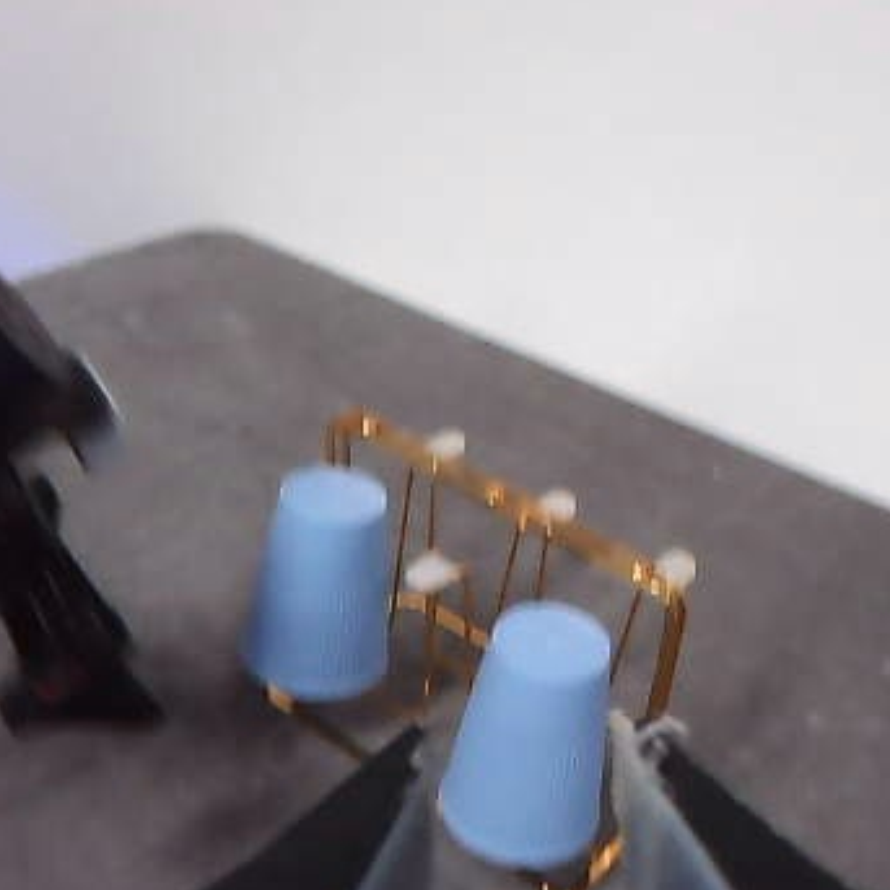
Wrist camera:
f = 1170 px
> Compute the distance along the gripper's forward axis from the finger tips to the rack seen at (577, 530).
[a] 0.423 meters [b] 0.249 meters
a
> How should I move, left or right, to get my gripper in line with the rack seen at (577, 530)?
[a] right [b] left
a
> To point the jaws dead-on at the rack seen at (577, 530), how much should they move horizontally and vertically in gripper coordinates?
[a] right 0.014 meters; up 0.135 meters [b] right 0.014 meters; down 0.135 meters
b
